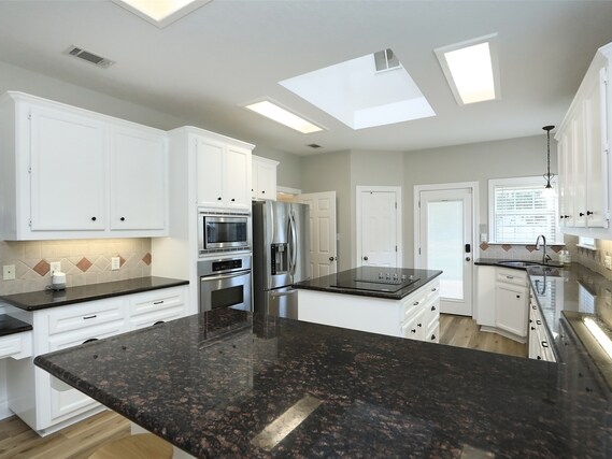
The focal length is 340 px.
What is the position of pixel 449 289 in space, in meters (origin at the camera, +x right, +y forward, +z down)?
(2.24, 5.18, 0.94)

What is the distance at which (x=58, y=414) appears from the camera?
236 cm

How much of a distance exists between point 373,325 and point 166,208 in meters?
2.23

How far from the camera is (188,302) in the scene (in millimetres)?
3149

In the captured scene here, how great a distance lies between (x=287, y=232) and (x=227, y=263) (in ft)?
3.26

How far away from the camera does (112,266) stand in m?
3.20

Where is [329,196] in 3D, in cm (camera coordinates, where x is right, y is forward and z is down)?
(39, 543, -54)

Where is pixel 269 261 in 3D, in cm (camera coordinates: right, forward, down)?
(-41, 390, 37)

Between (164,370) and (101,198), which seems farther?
(101,198)

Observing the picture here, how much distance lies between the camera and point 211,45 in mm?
2341

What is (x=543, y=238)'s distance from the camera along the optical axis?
14.1ft

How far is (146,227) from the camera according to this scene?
3.15 metres

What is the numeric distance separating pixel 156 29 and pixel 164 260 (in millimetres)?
2035

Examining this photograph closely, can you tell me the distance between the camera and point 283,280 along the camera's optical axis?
4.08 metres

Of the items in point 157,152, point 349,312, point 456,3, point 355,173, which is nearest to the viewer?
point 456,3

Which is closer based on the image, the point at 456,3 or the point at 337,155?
the point at 456,3

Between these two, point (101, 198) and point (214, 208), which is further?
point (214, 208)

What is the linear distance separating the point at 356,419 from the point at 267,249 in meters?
3.25

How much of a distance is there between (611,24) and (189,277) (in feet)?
11.8

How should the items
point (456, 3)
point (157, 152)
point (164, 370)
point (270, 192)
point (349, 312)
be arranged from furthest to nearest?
1. point (270, 192)
2. point (157, 152)
3. point (349, 312)
4. point (456, 3)
5. point (164, 370)

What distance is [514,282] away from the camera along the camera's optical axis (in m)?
3.97

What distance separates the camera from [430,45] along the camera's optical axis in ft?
7.56

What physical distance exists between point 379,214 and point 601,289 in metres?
3.25
